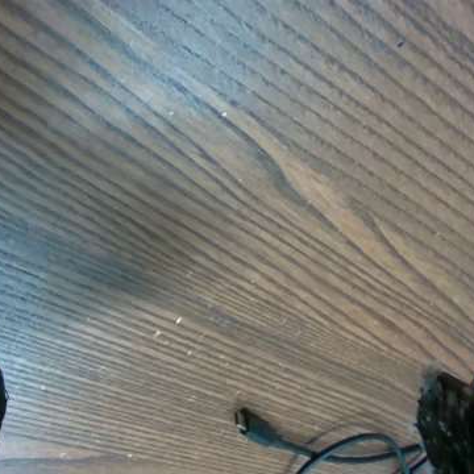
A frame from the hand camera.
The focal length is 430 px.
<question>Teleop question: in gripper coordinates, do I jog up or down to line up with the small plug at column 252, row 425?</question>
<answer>down</answer>
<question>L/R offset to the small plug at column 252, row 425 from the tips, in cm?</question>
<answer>right by 1.9</answer>
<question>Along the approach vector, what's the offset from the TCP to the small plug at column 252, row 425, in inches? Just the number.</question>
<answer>3.6</answer>
